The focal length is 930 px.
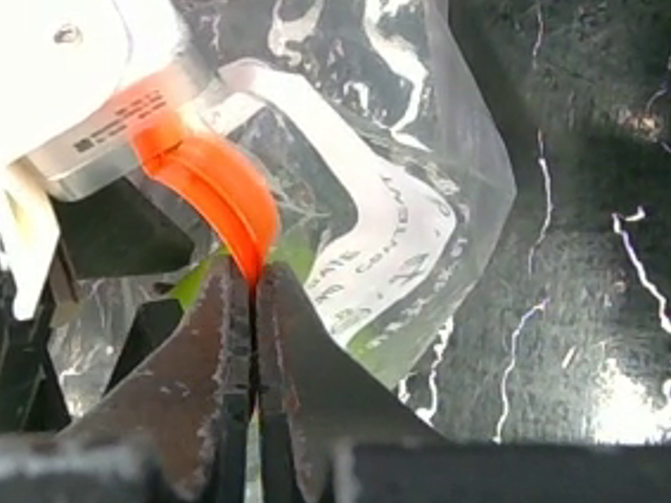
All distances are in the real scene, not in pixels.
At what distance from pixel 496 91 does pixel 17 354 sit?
20.5 cm

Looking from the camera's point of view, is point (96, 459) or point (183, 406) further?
point (183, 406)

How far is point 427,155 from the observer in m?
0.348

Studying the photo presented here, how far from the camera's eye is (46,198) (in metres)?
0.176

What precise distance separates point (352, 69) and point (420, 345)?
0.107 meters

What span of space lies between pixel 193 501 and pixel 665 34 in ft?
1.024

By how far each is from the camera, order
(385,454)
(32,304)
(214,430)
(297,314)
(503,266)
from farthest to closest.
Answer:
(503,266), (32,304), (297,314), (214,430), (385,454)

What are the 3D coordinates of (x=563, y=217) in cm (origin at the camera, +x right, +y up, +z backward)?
(8.1, 1.3, -34.1)

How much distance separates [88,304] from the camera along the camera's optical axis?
411 millimetres

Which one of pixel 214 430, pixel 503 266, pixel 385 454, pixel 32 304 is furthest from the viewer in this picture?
pixel 503 266

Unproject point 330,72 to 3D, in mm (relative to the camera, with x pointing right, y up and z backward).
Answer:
(-2, 70, -360)

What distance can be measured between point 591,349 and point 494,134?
0.085 m

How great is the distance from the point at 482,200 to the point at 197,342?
0.250 m

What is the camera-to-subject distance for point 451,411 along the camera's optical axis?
36.6 cm

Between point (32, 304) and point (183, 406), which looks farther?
point (32, 304)

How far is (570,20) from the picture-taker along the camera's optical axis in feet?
1.081

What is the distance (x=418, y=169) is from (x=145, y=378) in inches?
10.25

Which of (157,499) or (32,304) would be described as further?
(32,304)

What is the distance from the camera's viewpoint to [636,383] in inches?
13.44

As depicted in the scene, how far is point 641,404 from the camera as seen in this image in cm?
34.2

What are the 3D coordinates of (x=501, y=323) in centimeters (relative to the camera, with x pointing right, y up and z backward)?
(6.1, -2.6, -35.4)

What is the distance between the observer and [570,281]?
0.343 m

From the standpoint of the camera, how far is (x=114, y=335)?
409 mm
